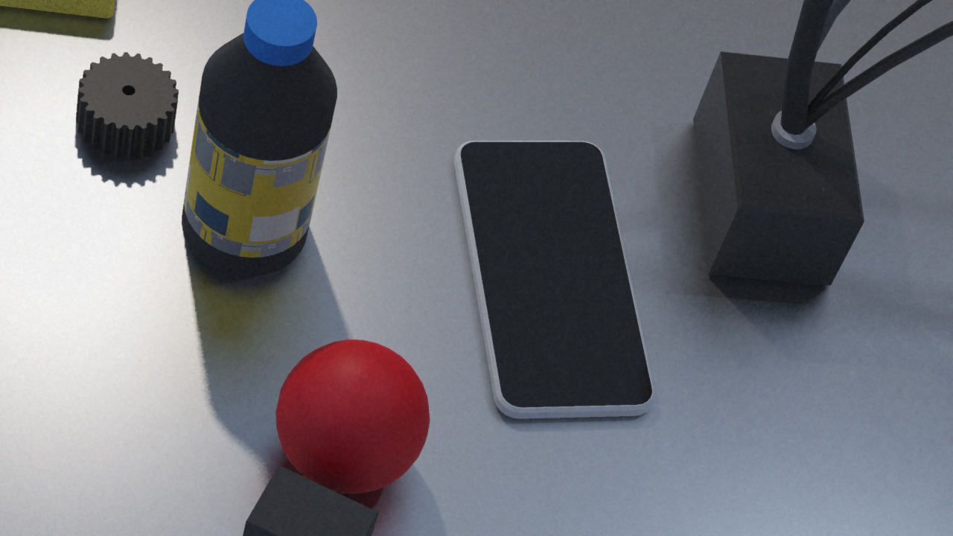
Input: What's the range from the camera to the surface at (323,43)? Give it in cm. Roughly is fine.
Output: 122
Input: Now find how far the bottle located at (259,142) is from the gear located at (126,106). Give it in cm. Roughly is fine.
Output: 12
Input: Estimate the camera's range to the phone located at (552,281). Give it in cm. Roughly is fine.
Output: 115
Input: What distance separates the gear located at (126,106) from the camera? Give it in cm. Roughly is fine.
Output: 114
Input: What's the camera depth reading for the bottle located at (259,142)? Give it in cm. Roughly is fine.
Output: 104
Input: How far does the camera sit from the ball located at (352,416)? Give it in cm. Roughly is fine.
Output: 102
